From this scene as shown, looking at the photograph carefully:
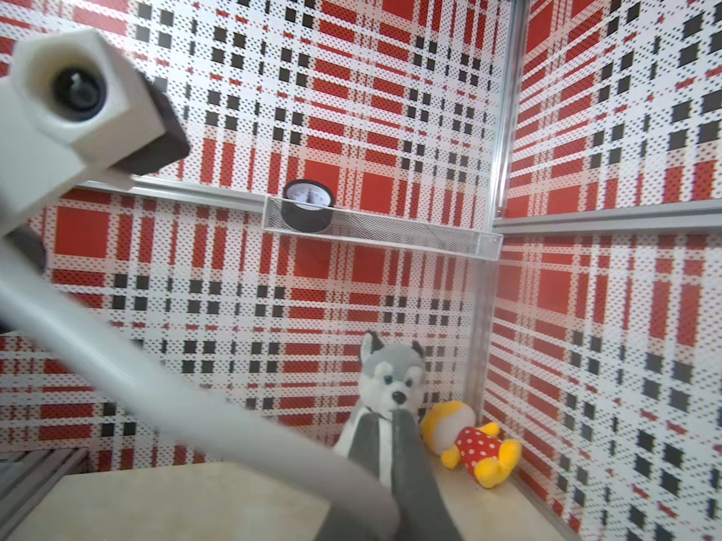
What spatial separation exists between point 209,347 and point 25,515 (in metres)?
0.269

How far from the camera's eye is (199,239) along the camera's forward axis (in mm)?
567

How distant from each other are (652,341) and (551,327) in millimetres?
162

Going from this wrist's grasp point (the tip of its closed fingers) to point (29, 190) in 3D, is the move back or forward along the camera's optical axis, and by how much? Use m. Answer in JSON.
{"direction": "forward", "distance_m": 0.028}

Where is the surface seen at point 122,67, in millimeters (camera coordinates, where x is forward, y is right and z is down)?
(117, -87, -69)

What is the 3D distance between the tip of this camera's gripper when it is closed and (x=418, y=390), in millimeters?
427

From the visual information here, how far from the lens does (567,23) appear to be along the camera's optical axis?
54.9 cm

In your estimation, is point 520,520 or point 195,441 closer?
point 195,441

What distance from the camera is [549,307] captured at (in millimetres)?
549

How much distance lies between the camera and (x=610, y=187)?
0.449m

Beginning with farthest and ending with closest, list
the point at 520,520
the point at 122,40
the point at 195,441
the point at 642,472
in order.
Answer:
the point at 122,40 → the point at 520,520 → the point at 642,472 → the point at 195,441

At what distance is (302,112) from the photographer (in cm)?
58.7

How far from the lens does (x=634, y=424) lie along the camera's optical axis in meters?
0.406

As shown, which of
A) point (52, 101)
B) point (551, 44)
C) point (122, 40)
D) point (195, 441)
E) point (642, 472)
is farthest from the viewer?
point (551, 44)

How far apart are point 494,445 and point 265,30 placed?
2.680 ft

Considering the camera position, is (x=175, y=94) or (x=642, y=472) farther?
(x=175, y=94)

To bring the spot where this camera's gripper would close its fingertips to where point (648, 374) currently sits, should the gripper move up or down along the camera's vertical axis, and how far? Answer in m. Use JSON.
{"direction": "down", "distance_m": 0.085}

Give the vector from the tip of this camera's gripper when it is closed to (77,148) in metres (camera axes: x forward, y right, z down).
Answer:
(0.021, -0.109, -0.090)

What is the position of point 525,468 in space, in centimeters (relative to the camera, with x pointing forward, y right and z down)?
(58.2, 32.9, 36.6)

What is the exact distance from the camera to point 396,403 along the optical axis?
461mm

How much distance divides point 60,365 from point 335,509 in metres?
0.676

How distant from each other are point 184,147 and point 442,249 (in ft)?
1.801

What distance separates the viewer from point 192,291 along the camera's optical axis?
22.52 inches

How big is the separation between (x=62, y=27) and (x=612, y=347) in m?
0.960

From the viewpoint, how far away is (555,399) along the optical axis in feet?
1.736

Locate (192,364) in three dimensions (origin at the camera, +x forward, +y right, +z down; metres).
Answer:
(0.582, -0.306, 0.161)

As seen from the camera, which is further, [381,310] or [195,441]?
[381,310]
